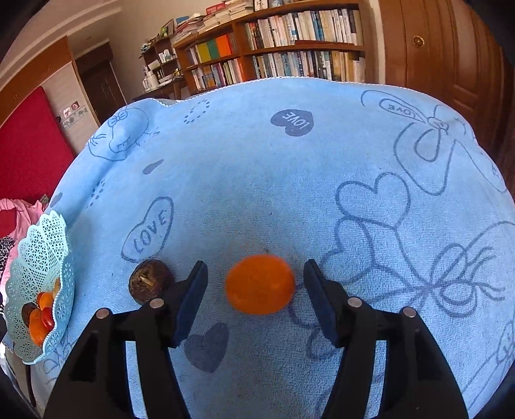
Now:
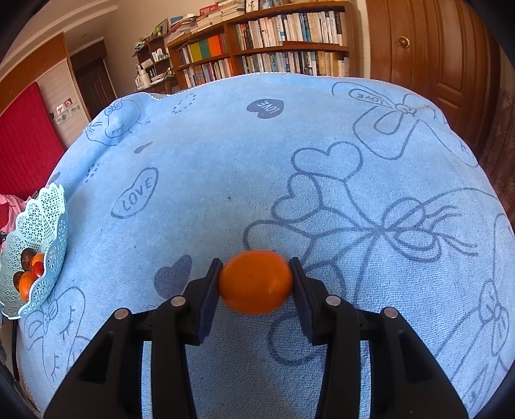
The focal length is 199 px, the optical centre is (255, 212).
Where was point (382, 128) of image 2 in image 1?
[423, 153]
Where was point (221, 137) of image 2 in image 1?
[246, 160]
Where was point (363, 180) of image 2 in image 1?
[413, 226]
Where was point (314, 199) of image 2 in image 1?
[365, 254]
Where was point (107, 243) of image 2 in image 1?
[121, 292]
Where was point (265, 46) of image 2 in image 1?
[276, 45]
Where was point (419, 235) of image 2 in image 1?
[461, 287]
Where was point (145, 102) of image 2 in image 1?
[153, 110]
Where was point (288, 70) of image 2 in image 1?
[302, 71]
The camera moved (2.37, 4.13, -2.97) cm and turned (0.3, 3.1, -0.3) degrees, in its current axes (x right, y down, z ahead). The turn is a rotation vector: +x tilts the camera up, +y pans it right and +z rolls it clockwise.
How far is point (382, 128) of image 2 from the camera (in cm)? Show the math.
Same point in image 1: (423, 153)
Lens distortion: too large to triangulate
Estimated depth ≈ 20.4 cm
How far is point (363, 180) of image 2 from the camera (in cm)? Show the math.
Same point in image 1: (413, 226)
Lens distortion: too large to triangulate
Estimated depth ≈ 16.1 cm
